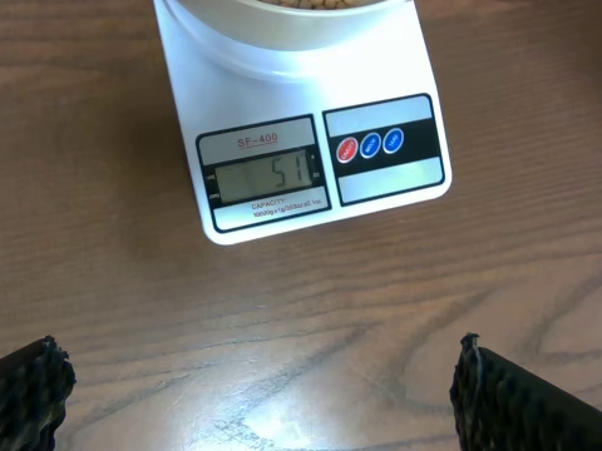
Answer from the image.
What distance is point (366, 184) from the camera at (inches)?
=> about 9.4 inches
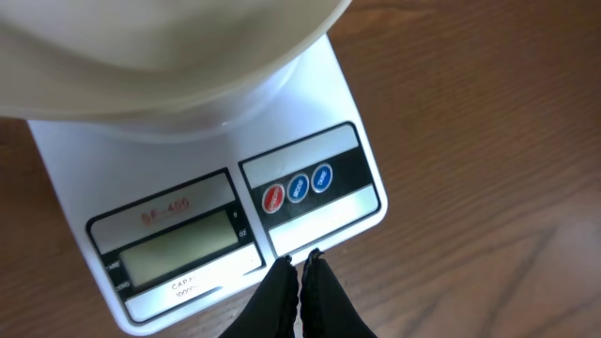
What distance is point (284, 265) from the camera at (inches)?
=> about 3.3 inches
